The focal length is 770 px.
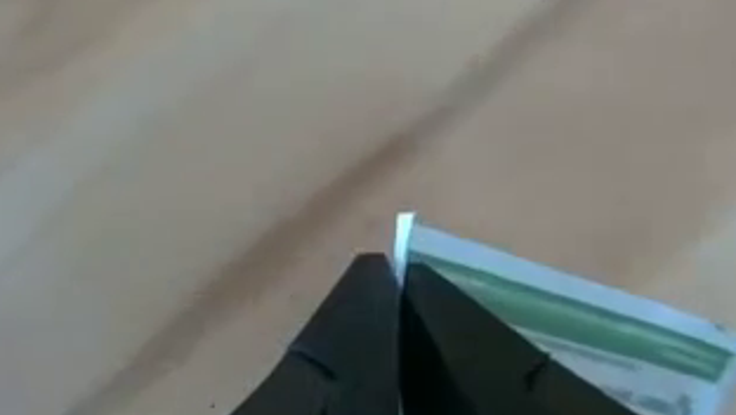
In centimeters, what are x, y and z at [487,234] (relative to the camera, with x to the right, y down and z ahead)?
(2.1, 0.5, 13.6)

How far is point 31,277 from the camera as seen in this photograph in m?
0.13

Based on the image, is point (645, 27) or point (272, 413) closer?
point (272, 413)

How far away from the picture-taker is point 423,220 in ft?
0.44

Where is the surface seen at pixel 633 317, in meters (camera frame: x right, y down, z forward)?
(0.047, 0.019, 0.140)

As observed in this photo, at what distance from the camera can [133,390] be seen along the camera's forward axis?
13.6 cm

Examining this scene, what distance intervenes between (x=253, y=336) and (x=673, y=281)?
0.248 feet

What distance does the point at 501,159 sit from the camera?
0.13 metres

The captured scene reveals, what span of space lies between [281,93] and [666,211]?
0.07 m

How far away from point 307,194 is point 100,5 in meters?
0.05

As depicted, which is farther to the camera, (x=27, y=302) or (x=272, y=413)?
(x=27, y=302)

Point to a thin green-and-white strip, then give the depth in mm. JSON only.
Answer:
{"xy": [609, 347], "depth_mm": 140}

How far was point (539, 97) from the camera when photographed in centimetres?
13.2

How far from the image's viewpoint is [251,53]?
0.13 m

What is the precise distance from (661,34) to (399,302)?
2.90 inches

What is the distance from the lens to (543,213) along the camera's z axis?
0.445 feet

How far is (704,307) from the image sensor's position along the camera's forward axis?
0.463ft
